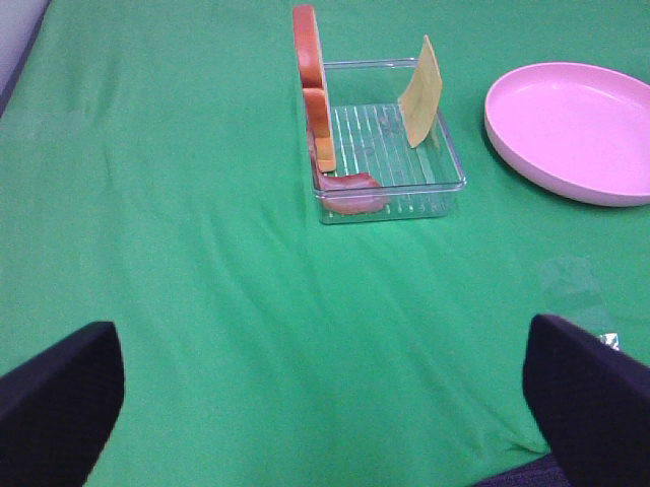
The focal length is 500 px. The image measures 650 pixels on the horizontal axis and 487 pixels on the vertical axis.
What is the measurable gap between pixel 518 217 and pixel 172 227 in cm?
31.9

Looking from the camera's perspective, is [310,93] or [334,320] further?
[310,93]

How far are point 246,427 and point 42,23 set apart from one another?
2.012 feet

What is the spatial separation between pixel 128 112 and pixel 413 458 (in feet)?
1.480

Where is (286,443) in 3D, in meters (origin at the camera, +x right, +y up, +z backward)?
(-0.024, -0.150, -0.339)

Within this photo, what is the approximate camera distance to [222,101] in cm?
57.4

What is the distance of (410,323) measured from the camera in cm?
39.7

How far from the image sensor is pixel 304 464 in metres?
0.331

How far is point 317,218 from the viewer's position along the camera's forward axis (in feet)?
1.524

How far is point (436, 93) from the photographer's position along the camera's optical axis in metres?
0.488

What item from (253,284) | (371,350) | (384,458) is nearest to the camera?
(384,458)

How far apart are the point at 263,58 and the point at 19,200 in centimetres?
32.0

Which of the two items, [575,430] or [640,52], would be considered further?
[640,52]

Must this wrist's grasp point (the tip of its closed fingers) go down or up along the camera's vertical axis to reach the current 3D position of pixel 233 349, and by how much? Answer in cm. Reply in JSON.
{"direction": "down", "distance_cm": 6.6}

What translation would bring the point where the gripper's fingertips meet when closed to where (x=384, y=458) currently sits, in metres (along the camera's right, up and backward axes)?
(0.041, -0.125, -0.214)

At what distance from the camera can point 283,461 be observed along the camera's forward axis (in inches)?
13.09

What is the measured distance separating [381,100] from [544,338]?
490 millimetres

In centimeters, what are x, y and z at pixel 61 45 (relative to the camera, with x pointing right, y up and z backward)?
(-33.1, 22.3, -64.0)

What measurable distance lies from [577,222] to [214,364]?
13.57 inches

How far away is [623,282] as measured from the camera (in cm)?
42.6

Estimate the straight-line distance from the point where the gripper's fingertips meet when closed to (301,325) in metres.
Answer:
0.279

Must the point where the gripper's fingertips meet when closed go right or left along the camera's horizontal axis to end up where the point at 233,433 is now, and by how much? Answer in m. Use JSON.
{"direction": "left", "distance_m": 0.061}

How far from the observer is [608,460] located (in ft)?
0.299

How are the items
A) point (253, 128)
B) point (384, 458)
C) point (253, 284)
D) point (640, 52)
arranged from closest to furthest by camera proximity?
point (384, 458), point (253, 284), point (253, 128), point (640, 52)

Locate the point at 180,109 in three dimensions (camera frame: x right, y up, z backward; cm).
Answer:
(-16.0, 12.6, -56.3)

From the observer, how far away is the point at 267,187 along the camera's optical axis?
0.489 meters
